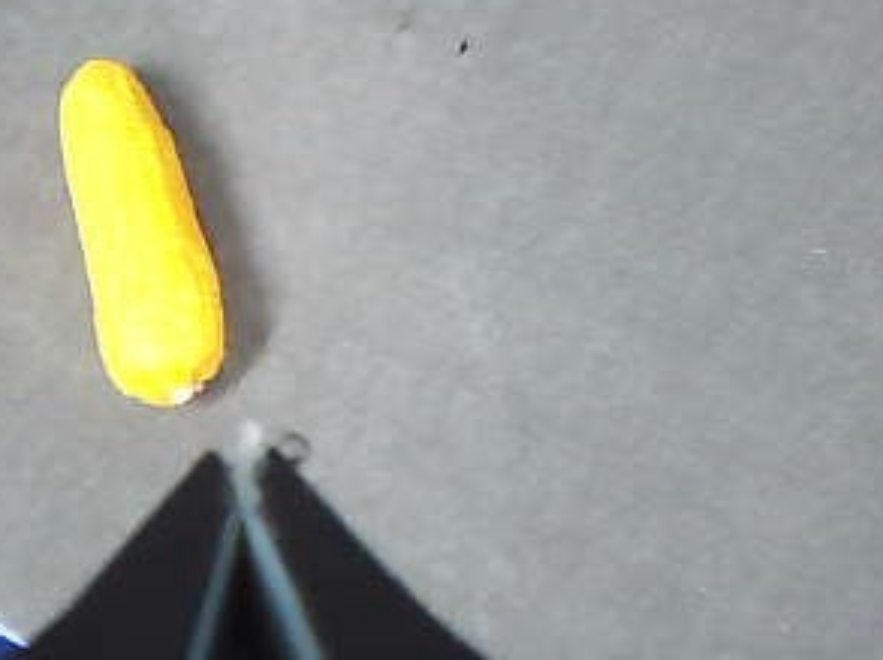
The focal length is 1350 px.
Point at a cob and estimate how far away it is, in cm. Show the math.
Position in the image: (140, 227)
Endpoints: (80, 244), (204, 220)
Size in pixels = sqrt((204 - 80)**2 + (244 - 220)**2) = 126 px
True size ~ 4.4 cm
Distance = focal length * true size / size in pixels = 1350 * 4.4 / 126 = 47.1 cm
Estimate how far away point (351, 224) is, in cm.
48.4
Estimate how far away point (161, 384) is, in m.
0.45
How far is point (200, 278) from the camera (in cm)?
45.5
